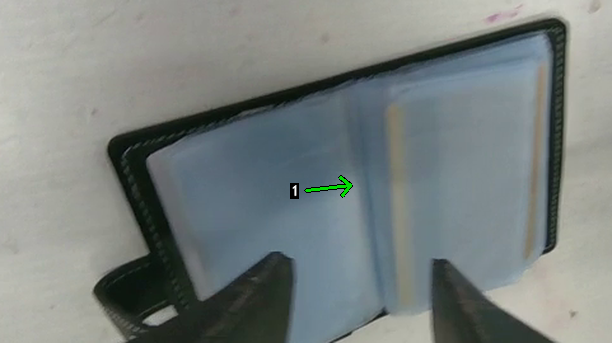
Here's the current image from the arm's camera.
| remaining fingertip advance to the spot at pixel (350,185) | 4 cm |
